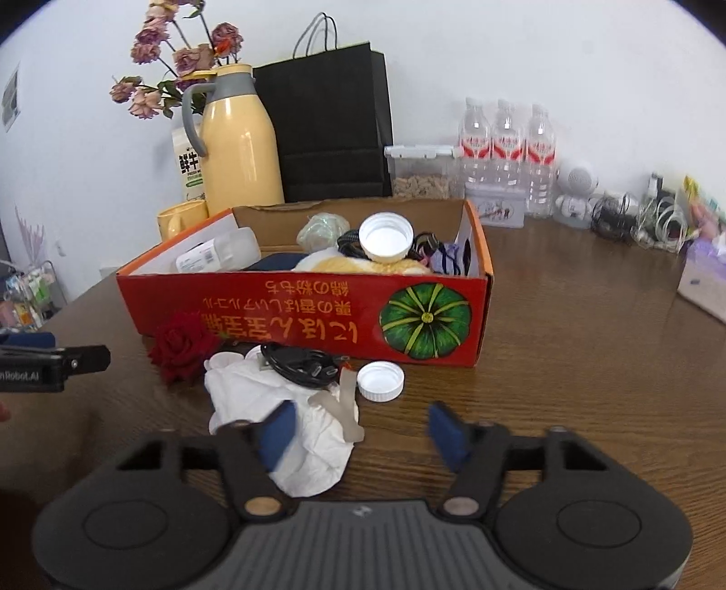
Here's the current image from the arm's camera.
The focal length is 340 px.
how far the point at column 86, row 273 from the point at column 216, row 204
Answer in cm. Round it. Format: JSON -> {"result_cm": 119}
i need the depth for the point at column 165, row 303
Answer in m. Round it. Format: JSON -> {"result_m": 0.26}
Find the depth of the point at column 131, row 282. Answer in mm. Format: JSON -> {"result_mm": 252}
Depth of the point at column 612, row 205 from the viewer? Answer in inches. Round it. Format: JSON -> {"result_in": 19}
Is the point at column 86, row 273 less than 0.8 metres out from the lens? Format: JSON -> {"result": false}
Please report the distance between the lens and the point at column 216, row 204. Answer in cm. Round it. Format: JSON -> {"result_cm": 50}
